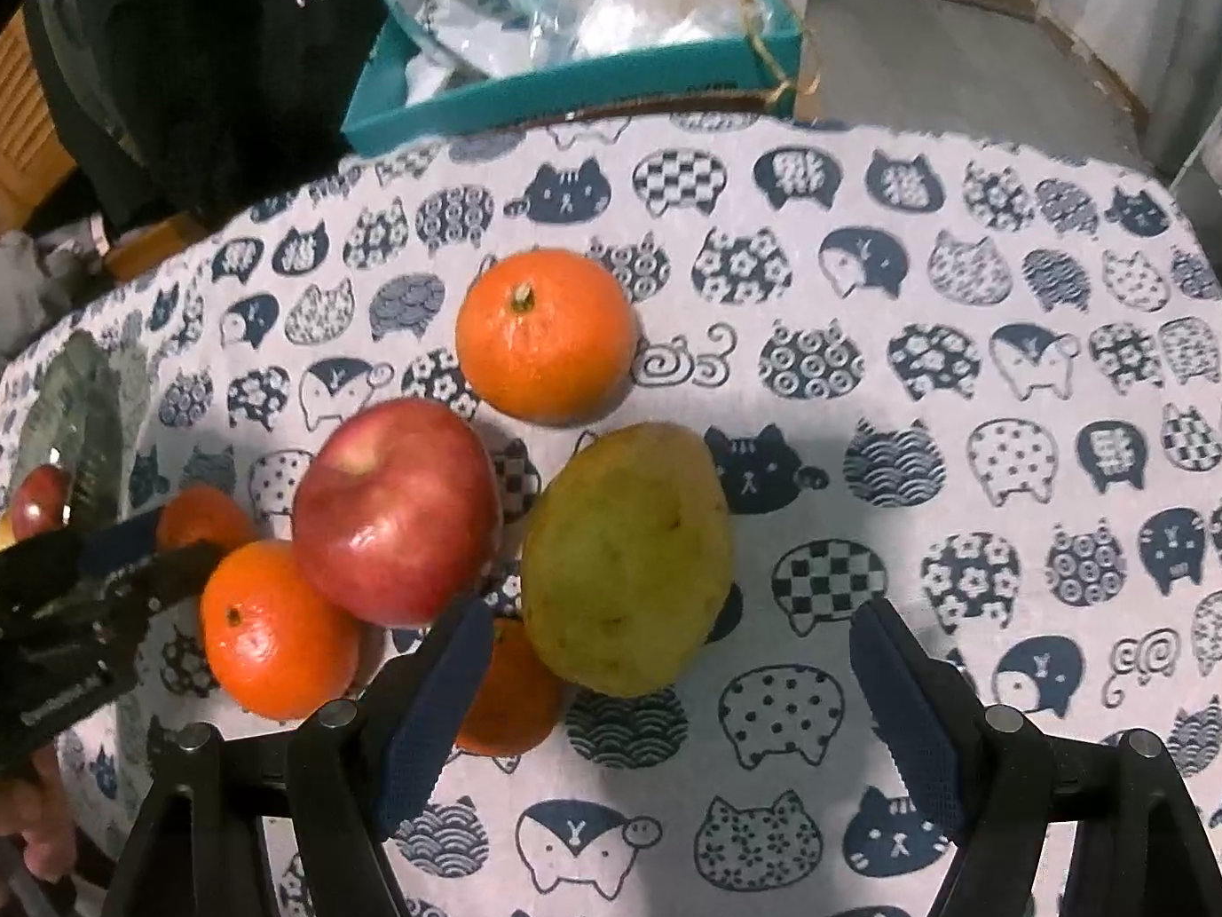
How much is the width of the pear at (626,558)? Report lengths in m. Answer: 0.056 metres
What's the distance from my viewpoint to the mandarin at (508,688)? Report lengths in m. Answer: 0.141 metres
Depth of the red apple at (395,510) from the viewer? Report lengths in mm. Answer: 134 millimetres
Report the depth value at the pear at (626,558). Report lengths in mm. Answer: 129 millimetres
